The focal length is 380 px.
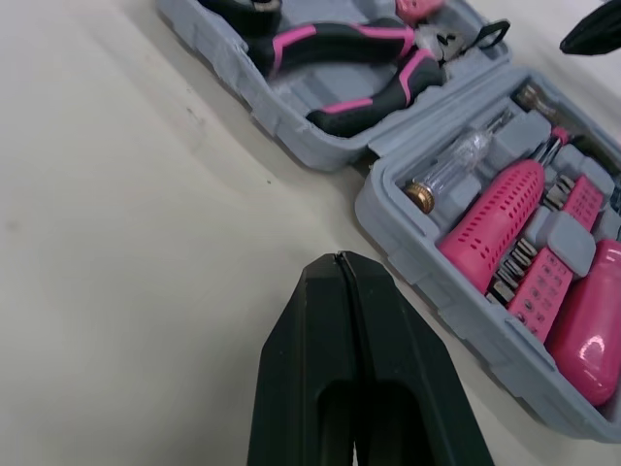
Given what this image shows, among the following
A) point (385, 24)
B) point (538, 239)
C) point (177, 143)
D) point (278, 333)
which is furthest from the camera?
point (385, 24)

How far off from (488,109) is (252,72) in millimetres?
134

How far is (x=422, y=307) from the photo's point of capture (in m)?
0.137

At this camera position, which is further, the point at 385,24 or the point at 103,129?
the point at 385,24

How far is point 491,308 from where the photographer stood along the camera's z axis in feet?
0.399

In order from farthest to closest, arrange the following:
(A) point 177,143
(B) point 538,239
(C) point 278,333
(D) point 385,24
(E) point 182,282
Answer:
(D) point 385,24 > (B) point 538,239 > (A) point 177,143 > (E) point 182,282 > (C) point 278,333

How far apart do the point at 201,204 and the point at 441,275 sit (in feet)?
0.270

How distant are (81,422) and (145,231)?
0.169 feet

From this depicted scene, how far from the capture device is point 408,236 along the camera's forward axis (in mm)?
125

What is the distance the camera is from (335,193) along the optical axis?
0.488 feet

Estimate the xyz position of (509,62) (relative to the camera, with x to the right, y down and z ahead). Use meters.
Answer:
(0.129, -0.113, 0.241)

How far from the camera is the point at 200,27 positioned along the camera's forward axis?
142 millimetres

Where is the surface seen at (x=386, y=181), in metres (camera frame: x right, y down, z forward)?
(0.027, -0.019, 0.132)

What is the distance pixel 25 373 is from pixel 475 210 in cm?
15.5

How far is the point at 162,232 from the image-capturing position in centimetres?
11.5

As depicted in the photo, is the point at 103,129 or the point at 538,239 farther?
the point at 538,239

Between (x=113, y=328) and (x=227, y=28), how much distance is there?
115 mm

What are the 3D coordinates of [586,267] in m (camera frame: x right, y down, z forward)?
(0.116, 0.013, 0.157)

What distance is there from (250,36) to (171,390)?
138mm

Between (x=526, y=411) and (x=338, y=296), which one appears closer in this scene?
(x=338, y=296)

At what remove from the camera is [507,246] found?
150 millimetres

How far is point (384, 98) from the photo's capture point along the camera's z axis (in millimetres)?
164

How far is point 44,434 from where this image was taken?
8.1 centimetres
